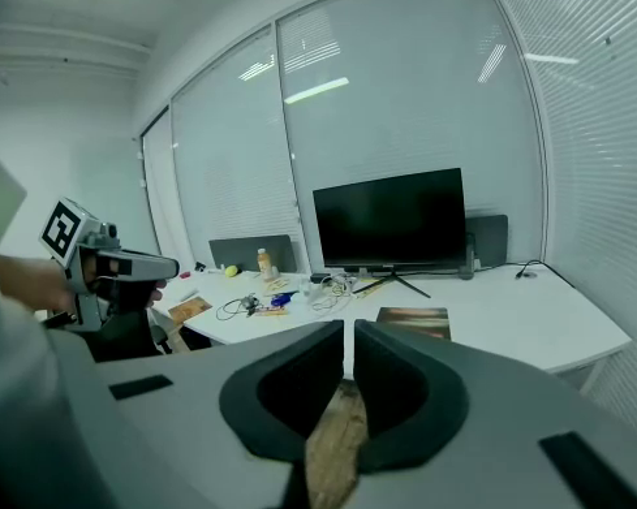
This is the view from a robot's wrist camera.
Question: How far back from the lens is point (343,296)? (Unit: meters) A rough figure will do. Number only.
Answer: 0.85

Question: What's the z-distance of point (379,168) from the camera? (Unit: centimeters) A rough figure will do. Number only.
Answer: 82

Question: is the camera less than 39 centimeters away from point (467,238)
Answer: nope

